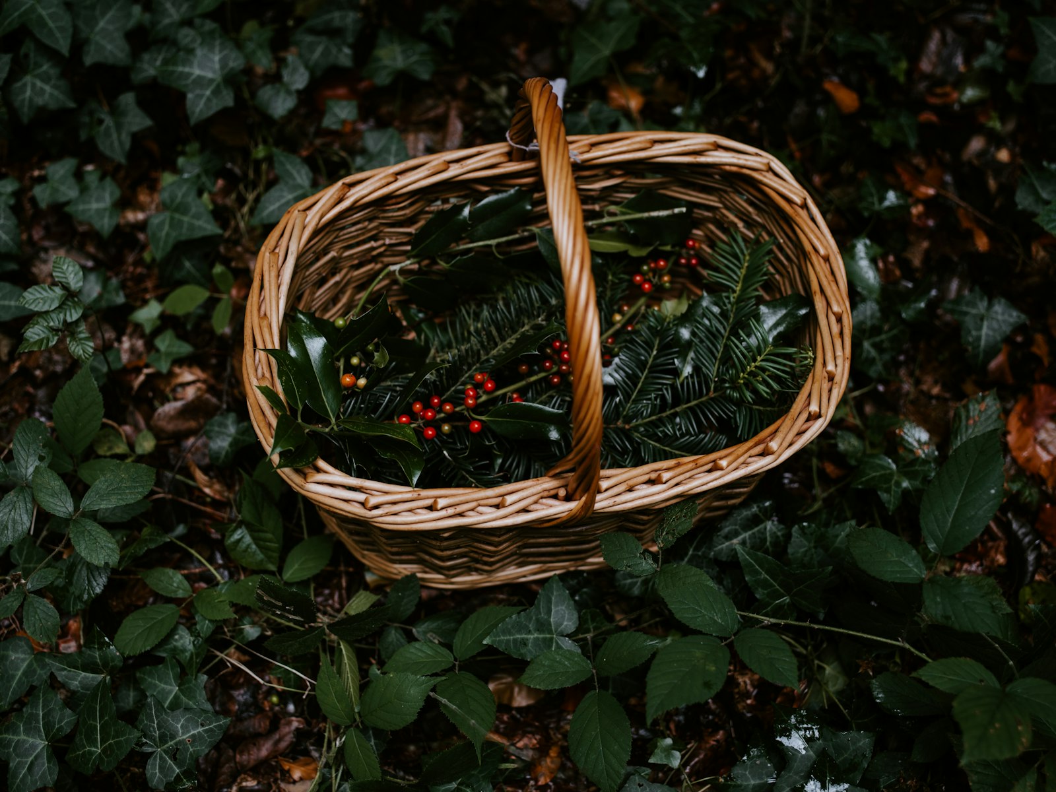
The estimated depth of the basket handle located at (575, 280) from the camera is 484 mm.
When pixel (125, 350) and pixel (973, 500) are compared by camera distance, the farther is pixel (125, 350).
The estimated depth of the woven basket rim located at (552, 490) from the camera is 540 mm.
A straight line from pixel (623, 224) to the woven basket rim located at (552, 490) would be 249 mm long.
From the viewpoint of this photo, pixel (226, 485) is 715 mm away.
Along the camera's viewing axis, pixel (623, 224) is 684 mm out.
